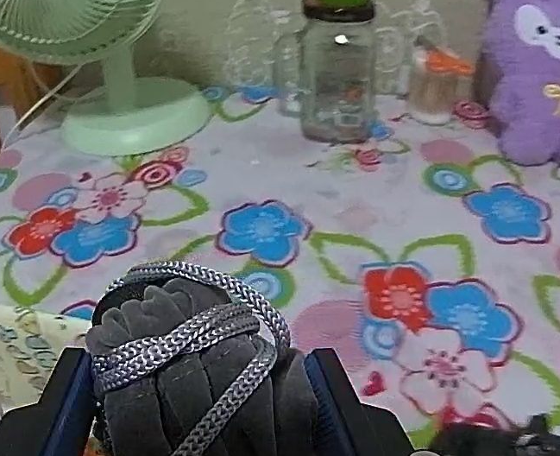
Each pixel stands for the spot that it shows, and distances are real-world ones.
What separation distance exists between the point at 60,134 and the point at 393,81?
40.3cm

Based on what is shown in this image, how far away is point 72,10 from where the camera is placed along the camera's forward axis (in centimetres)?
39.4

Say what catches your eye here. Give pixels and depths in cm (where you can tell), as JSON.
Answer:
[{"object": "grey velvet pouch", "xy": [194, 409], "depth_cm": 9.7}, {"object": "braided cord", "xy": [193, 326]}]

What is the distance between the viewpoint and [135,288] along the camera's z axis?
0.381 ft

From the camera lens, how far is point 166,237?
1.359 ft

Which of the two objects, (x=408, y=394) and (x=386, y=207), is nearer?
(x=408, y=394)

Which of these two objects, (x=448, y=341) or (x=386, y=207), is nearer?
(x=448, y=341)

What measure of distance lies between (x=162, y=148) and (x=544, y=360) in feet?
1.33

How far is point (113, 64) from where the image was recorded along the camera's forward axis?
0.53m

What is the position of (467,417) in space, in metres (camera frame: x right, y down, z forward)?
(0.111, 0.108, 0.281)

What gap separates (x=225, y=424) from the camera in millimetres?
95

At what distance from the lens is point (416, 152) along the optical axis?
517mm

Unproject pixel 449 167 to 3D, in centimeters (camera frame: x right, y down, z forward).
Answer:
(16.4, -5.7, 49.4)

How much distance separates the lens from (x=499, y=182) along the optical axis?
1.561ft

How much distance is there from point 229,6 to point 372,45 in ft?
0.69

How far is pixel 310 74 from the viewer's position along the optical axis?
0.49 meters

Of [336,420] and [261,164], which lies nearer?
[336,420]

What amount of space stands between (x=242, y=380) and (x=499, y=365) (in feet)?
0.87
